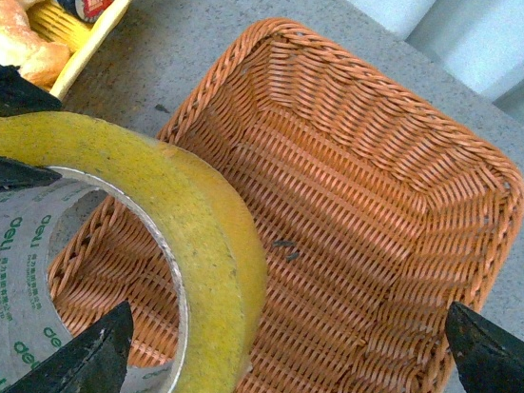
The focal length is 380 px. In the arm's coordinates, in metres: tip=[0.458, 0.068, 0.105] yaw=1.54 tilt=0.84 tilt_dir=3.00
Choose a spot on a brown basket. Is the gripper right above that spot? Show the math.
Brown basket: at (399, 208)
Going straight down, the gripper lands at: (271, 316)
Gap right in the image ≈ 0.141 m
Gap up in the image ≈ 0.105 m
Image right, in the arm's axes = (cos(yaw), sin(yaw)) = (cos(1.54), sin(1.54)) = (0.031, 1.000)
Image up, in the arm's axes = (-sin(yaw), cos(yaw)) = (-1.000, 0.031)
Move = gap right × image right + gap up × image up = 0.141 × (0.031, 1.000) + 0.105 × (-1.000, 0.031) = (-0.101, 0.144) m
Target = tip + move = (0.458, 0.068) + (-0.101, 0.144) = (0.357, 0.212) m
Distance to move = √((-0.101)² + 0.144²) = 0.176 m
Lined up (within 0.02 m)? 0.176 ≥ 0.02, so no
